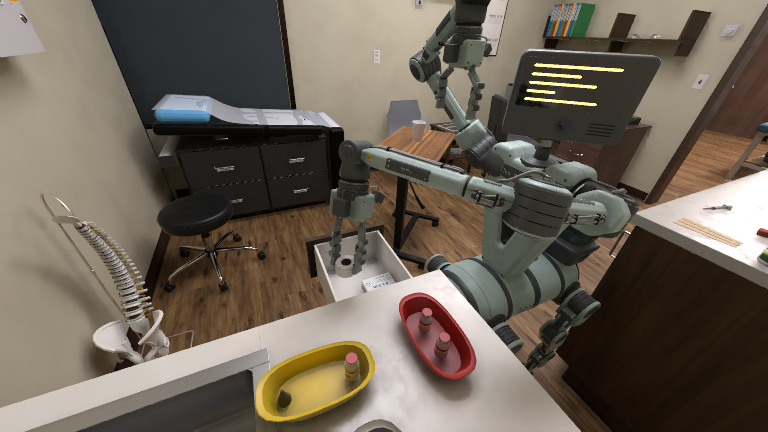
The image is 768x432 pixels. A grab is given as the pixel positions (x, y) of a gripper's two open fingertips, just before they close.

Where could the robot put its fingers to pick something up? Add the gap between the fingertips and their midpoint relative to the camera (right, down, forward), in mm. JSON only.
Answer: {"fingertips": [[335, 377], [371, 343]], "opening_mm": 87, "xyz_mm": [-53, 257, 505]}

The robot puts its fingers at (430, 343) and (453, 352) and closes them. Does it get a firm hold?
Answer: Yes

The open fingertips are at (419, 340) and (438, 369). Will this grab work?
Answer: No

